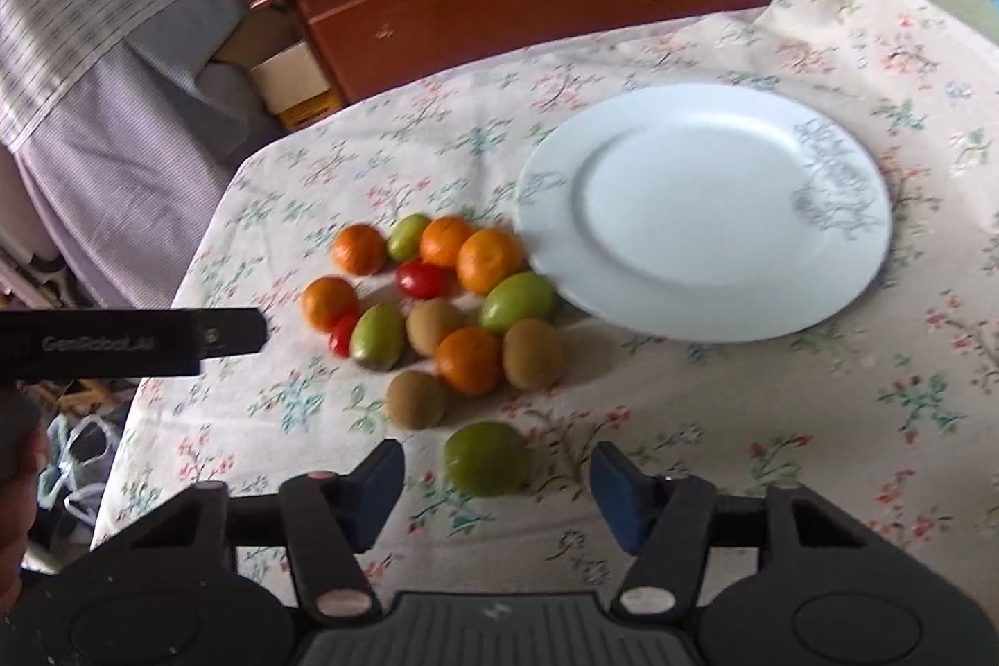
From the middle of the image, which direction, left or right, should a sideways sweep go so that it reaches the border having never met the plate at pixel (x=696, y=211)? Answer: left
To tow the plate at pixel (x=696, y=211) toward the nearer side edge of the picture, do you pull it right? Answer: yes
